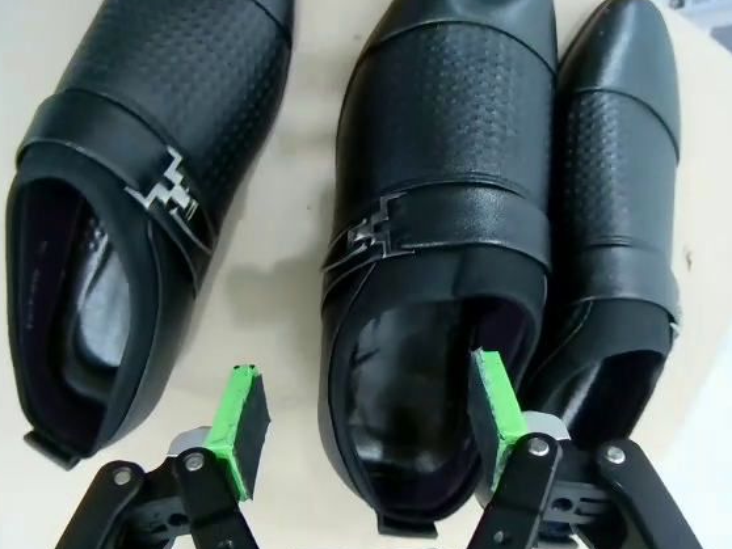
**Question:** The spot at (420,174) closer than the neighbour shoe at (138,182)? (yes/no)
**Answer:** no

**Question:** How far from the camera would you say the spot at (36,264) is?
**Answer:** About 16.0 centimeters from the camera.

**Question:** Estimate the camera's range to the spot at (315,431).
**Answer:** Depth: 26.4 centimeters.

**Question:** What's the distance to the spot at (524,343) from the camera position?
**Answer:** 15.6 centimeters.

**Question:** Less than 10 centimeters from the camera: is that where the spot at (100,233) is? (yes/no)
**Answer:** no

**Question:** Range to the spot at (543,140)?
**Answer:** Roughly 17.5 centimeters from the viewpoint.

